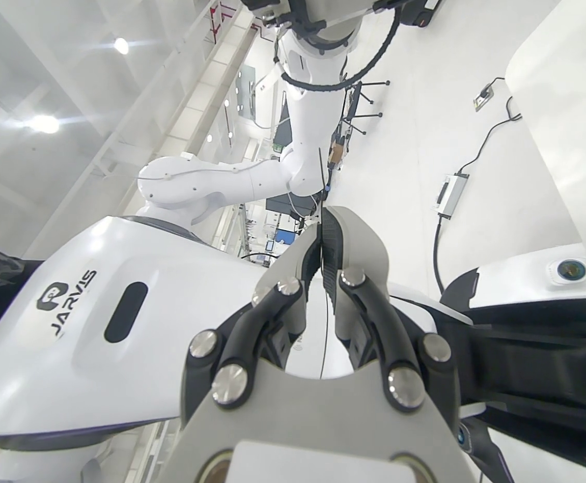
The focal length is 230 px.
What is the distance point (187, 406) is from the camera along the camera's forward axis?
0.067m

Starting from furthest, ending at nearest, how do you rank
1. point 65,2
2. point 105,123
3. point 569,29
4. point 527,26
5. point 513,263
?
point 105,123 → point 65,2 → point 527,26 → point 513,263 → point 569,29

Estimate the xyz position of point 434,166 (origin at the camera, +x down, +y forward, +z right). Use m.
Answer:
(-0.582, 1.603, 1.094)

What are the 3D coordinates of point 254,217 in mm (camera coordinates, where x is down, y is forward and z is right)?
(-719, 6782, -1035)

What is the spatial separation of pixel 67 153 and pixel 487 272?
6608 millimetres

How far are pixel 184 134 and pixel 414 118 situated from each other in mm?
6210

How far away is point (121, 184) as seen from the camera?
19.330ft

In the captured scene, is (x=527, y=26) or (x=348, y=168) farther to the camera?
(x=348, y=168)

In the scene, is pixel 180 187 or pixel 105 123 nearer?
pixel 180 187

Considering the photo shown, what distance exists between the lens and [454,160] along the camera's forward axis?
4.589ft

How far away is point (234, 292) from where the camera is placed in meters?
0.365

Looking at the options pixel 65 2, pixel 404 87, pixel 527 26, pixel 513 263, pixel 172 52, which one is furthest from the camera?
pixel 172 52

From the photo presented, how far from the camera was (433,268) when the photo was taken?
4.766 ft

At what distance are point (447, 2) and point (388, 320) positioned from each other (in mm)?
3101

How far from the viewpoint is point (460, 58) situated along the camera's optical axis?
1.491m

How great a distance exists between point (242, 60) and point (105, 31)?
11.136 ft

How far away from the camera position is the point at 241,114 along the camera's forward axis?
285.68 inches

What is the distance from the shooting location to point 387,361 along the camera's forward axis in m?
0.061

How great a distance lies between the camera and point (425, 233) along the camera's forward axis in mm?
1590

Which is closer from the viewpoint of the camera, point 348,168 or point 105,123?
point 348,168

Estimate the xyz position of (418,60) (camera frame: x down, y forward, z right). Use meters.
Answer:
(-1.902, 2.117, 1.322)

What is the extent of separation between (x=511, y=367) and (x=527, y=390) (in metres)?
0.050

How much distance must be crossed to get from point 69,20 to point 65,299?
6301 mm
